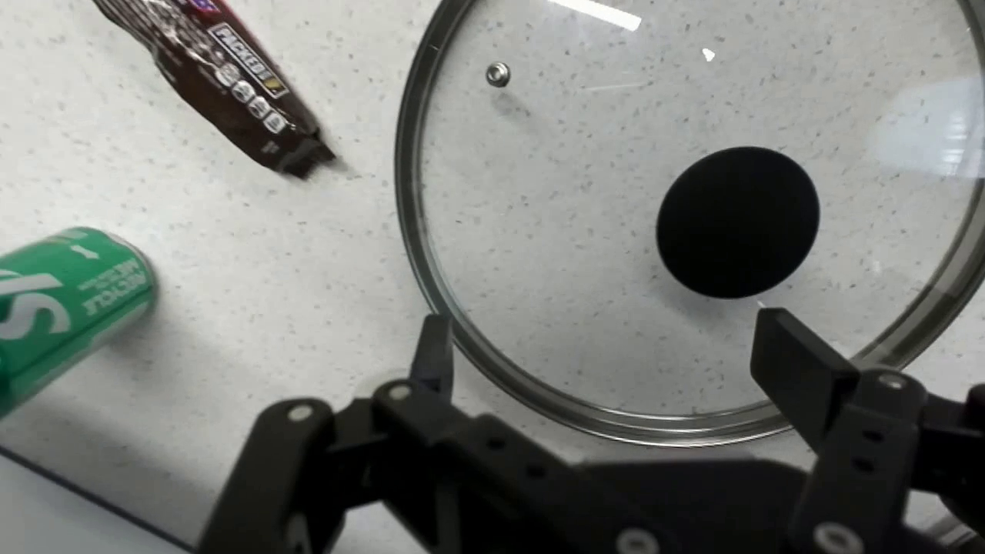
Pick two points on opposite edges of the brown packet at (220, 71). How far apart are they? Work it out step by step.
True span ≈ 4.0 cm
Endpoints: (187, 103), (255, 39)
Span in the image = √((255 - 187)² + (103 - 39)²) = 93 px
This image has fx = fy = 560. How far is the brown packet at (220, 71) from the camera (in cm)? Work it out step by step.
Distance = focal length × true span / span in the image = 560 × 4.0 / 93 = 24.1 cm
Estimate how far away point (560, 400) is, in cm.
31.0
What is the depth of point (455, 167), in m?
0.270
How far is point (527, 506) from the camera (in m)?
0.076
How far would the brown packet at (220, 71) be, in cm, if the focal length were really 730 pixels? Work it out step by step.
Distance = focal length × true span / span in the image = 730 × 4.0 / 93 = 31.4 cm
